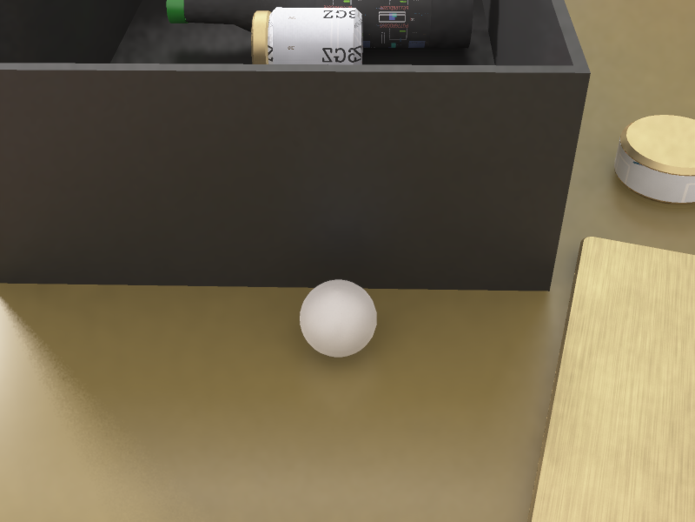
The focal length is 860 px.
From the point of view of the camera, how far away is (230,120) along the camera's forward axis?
52.6cm

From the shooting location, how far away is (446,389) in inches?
21.27

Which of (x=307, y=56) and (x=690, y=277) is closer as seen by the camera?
(x=690, y=277)

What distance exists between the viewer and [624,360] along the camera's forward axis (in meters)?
0.540

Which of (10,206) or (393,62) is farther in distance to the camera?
(393,62)

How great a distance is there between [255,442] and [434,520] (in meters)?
0.115

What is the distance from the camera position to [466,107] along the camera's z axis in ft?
1.687

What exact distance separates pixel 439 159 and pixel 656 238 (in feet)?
0.696

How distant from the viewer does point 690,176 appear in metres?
0.659

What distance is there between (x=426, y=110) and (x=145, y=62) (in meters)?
0.444

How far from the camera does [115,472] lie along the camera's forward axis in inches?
19.53

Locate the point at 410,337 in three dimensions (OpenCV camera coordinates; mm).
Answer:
(42, 51, 575)

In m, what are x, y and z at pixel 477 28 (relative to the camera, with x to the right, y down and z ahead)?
(0.137, -0.246, 0.914)

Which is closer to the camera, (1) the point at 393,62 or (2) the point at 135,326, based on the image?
(2) the point at 135,326

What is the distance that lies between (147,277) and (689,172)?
0.412 m

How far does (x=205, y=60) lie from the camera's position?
0.868m

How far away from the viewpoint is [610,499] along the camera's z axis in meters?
0.464
